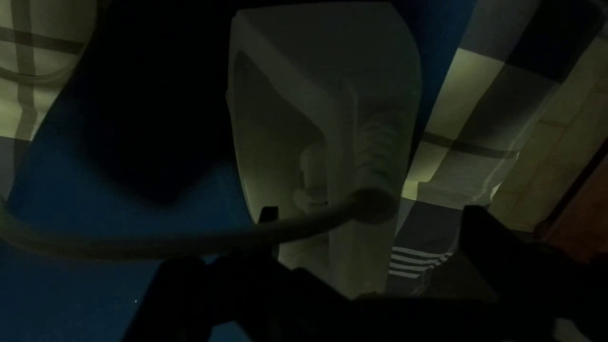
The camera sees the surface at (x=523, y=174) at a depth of 133.2 centimetres.
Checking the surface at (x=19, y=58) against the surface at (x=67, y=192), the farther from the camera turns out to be the surface at (x=67, y=192).
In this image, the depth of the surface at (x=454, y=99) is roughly 29.4 centimetres.
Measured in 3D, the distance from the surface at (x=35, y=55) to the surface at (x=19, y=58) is 0.9 centimetres.
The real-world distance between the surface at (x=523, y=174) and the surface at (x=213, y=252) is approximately 148.5 centimetres.
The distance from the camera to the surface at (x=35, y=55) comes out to 22.1 centimetres.
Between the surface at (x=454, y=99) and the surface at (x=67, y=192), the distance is 31.8 centimetres.
